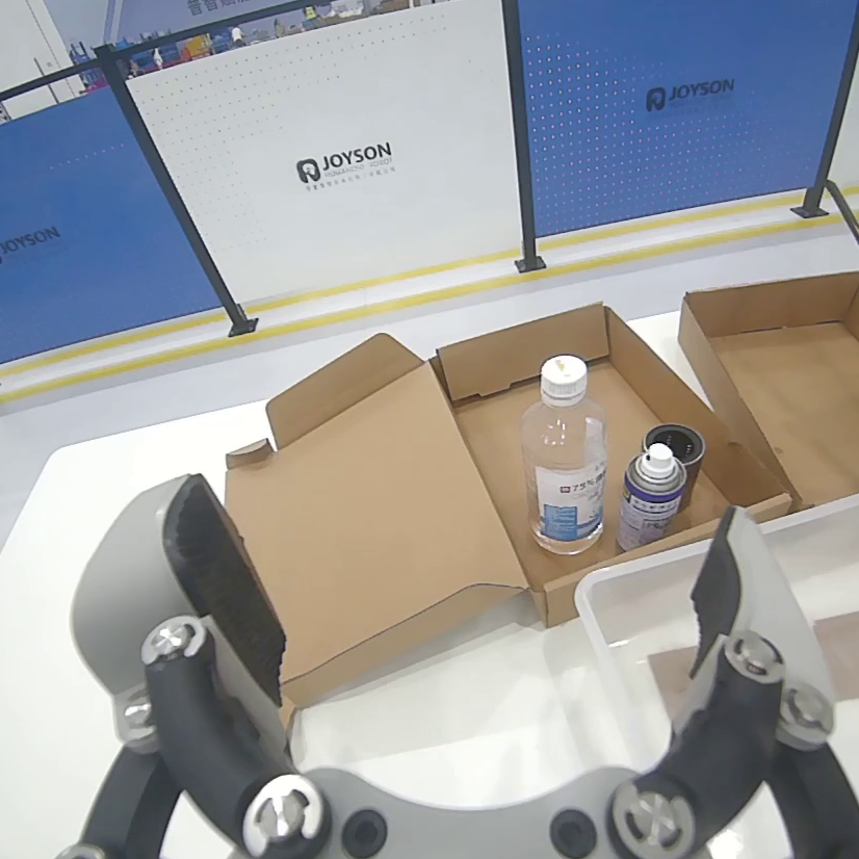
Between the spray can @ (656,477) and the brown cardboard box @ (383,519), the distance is 0.24 meters.
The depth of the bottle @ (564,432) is 0.35 meters.
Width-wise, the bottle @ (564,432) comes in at 0.06 meters.
